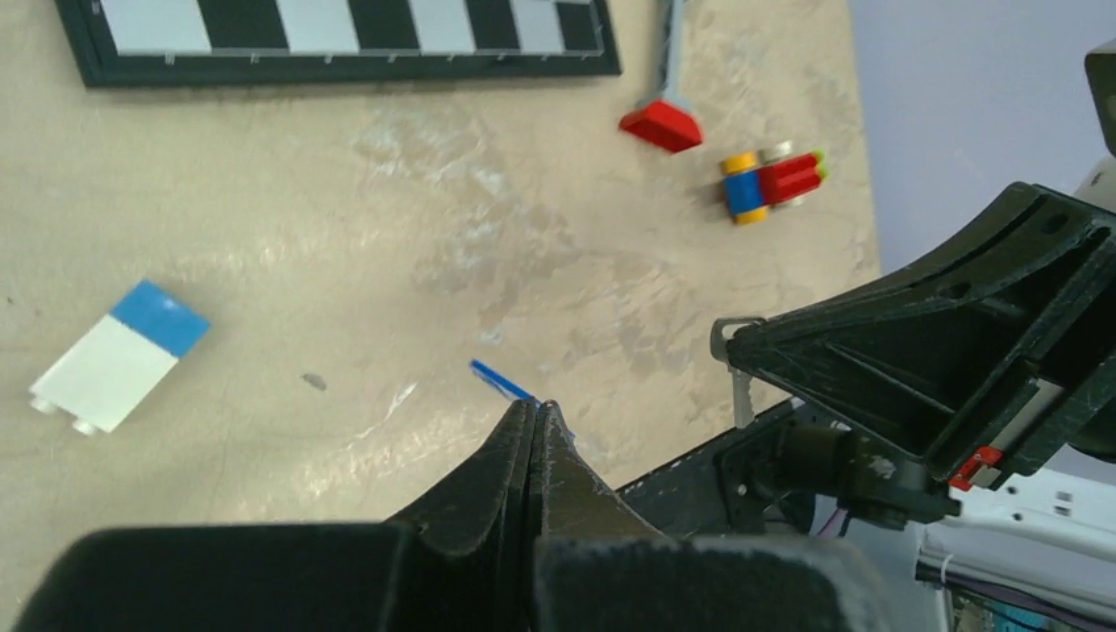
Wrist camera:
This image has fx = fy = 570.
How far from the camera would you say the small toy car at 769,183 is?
It's roughly 18.3 inches from the lens.
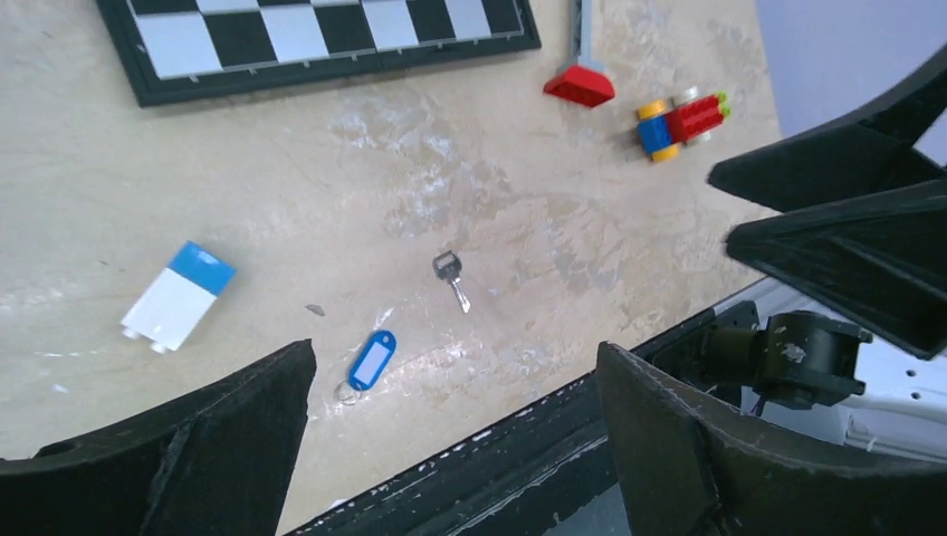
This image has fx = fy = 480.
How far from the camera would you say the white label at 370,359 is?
It's roughly 14.1 inches from the lens.
